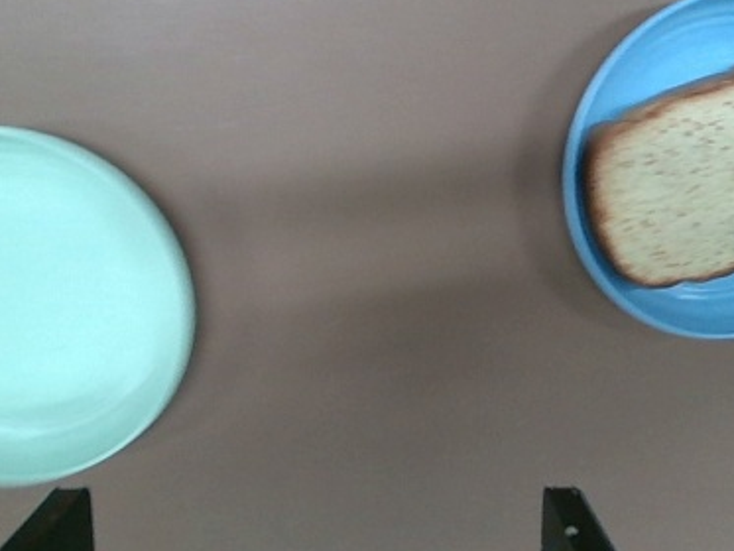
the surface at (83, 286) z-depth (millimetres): 420
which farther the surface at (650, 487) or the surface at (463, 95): surface at (650, 487)
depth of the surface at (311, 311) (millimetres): 443
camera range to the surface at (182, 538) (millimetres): 479
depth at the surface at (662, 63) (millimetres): 413
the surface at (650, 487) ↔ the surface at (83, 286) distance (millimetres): 370
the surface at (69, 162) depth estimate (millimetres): 386
